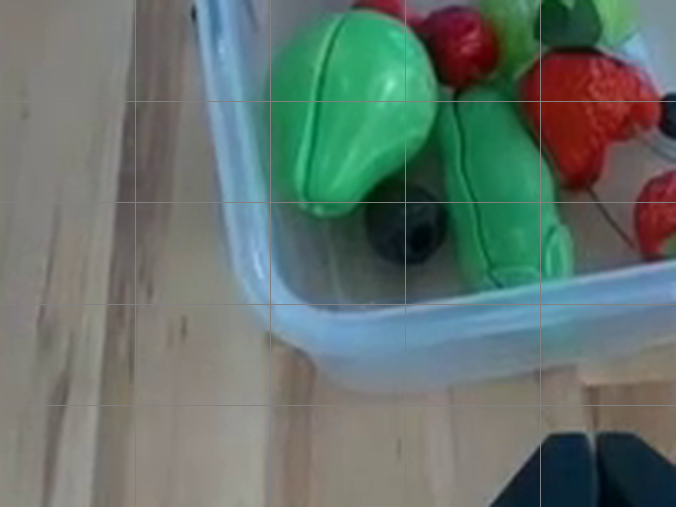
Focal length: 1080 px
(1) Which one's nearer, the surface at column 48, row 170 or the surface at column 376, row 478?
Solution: surface at column 376, row 478
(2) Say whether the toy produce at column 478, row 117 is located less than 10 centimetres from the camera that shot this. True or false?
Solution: false
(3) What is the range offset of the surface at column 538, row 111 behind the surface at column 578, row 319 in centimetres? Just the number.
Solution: 7.5
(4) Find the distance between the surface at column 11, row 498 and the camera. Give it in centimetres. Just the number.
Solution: 29.1
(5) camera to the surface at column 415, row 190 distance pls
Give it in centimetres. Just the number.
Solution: 31.8
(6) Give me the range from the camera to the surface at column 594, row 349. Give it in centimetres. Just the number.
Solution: 29.8
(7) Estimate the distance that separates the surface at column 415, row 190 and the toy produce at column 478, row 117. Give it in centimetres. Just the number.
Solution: 2.8
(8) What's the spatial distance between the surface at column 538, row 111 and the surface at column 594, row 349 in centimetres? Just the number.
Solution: 7.7
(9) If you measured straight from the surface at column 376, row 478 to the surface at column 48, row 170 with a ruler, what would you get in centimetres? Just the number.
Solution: 14.3
